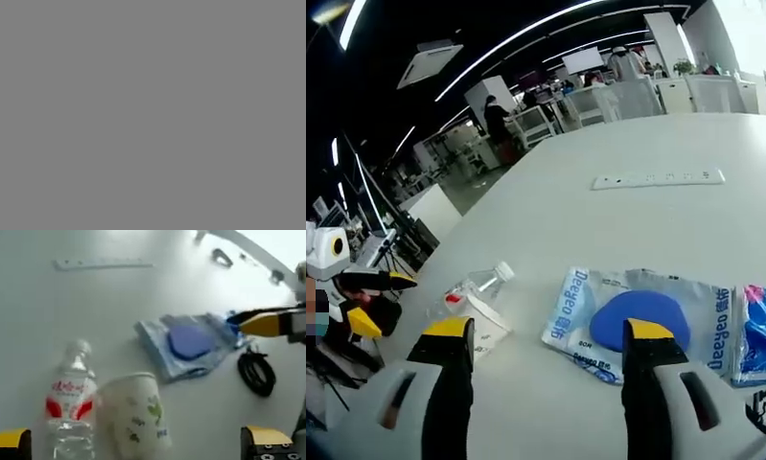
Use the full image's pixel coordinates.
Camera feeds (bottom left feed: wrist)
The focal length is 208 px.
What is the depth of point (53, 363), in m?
0.27
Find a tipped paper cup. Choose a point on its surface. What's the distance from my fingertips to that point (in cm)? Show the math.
Where the fingertips would meet: at (125, 422), depth ≈ 12.4 cm
Tipped paper cup: at (132, 416), depth ≈ 19.1 cm
Forward = object depth - fingertip depth = 19.1 - 12.4 = 6.7 cm
Right of the fingertips ≈ 0.5 cm
Down from the fingertips ≈ 2.0 cm
Distance = √(forward² + right² + down²) = √(6.7² + 0.5² + 2.0²) = 7.0 cm
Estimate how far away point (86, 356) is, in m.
0.26
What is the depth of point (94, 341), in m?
0.32
